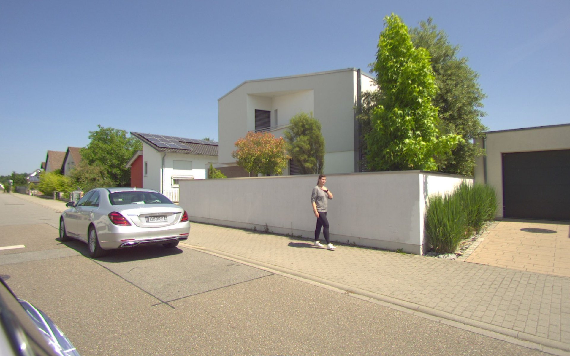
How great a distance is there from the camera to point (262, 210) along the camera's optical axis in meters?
9.65

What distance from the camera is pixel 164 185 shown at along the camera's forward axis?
24.2m

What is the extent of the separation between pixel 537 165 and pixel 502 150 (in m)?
1.12

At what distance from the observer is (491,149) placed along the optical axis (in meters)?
10.3

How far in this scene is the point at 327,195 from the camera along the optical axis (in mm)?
7209

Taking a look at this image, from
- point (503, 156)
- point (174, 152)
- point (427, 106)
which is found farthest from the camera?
point (174, 152)

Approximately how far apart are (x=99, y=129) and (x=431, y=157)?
4662cm

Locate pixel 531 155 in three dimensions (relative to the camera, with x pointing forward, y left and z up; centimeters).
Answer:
(988, -838, 71)

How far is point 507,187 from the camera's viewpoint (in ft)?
33.8

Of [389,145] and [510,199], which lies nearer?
[389,145]

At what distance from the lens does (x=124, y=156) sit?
4063 cm

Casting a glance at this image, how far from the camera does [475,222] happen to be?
6250 millimetres

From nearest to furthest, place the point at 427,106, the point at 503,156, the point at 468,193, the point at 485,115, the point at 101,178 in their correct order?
the point at 427,106 < the point at 468,193 < the point at 485,115 < the point at 503,156 < the point at 101,178

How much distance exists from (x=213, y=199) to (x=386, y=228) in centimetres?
695

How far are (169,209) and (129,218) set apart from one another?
0.83m

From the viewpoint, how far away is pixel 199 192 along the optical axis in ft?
40.4

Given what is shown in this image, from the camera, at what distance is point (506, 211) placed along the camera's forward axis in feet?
32.8

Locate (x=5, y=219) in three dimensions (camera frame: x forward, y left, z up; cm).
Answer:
(1603, 1487, -225)

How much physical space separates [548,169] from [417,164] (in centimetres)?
630

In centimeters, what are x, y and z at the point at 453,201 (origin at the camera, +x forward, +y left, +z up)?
(635, -370, -51)

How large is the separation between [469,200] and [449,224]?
2302 millimetres

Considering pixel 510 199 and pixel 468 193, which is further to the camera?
pixel 510 199

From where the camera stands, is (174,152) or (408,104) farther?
(174,152)
